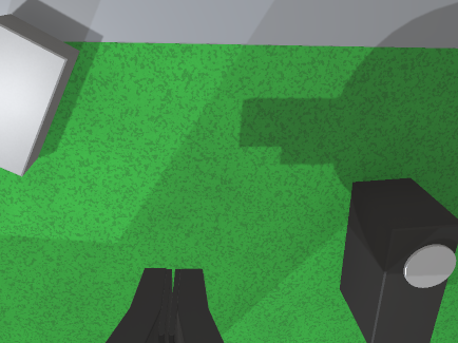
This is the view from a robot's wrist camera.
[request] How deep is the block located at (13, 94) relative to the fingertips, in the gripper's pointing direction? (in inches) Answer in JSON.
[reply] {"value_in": 3.0}
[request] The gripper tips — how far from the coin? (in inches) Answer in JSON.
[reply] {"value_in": 5.3}
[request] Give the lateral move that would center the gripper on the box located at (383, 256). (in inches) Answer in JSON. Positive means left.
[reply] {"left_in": -3.9}
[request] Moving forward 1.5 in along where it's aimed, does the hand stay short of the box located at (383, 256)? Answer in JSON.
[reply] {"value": true}
